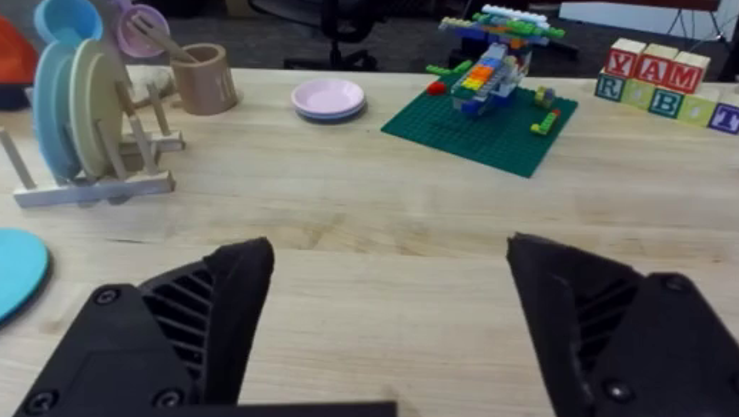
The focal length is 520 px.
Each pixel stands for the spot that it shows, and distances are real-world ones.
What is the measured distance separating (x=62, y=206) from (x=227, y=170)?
14.1cm

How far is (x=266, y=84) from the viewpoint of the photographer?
0.62 metres

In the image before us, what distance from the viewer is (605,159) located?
49.0cm

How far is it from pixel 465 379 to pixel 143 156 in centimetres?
31.9

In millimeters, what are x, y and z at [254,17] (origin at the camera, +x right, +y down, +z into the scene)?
(-680, -1132, 3122)

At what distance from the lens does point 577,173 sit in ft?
1.56

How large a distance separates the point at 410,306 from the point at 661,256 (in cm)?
19.8

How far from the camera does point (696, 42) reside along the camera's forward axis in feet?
8.60

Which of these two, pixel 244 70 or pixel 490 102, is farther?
pixel 244 70

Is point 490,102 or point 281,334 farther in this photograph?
point 490,102

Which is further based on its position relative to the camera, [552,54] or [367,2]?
[552,54]

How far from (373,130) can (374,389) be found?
11.54 inches

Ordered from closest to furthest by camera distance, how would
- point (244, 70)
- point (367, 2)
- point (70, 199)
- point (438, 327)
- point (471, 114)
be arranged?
point (438, 327) → point (70, 199) → point (471, 114) → point (244, 70) → point (367, 2)

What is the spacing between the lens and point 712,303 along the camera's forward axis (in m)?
0.35

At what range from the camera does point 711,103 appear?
0.51 m

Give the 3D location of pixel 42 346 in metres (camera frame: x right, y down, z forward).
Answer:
(-0.213, 0.090, 0.347)

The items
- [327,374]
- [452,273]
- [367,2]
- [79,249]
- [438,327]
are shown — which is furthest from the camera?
[367,2]

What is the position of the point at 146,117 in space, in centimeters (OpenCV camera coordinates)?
(-24.0, -9.8, 57.1)

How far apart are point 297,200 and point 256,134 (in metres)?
0.12

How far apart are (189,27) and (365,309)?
10.036ft

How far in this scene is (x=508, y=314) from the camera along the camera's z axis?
0.35 m

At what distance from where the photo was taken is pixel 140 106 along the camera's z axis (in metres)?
0.59

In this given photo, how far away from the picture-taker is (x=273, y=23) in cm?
303.5
